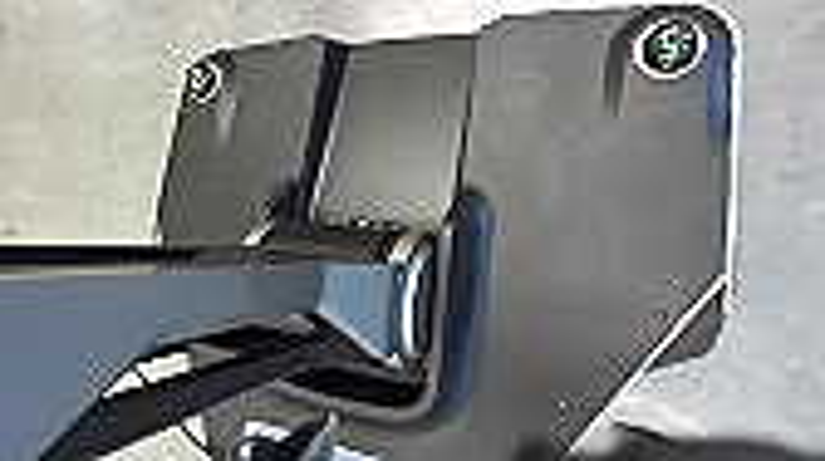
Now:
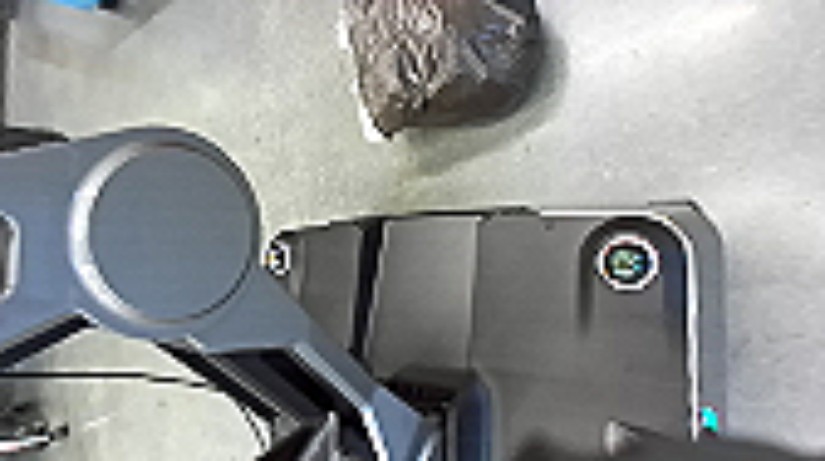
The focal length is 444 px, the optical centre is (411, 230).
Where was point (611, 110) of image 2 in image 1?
out of view
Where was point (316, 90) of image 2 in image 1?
out of view
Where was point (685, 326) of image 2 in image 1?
[730, 110]
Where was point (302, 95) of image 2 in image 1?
out of view
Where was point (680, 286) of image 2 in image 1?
[727, 69]
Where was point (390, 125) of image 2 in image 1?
out of view
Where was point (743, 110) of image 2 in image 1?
out of view
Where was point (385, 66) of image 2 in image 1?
out of view
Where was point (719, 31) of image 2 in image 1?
out of view
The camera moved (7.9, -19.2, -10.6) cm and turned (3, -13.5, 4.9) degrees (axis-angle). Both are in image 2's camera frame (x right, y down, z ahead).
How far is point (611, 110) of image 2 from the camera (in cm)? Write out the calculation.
In image 1: out of view, so can't triangulate
Estimated depth ≈ 71.2 cm
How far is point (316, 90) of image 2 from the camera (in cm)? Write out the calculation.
In image 1: out of view, so can't triangulate
Estimated depth ≈ 111.5 cm
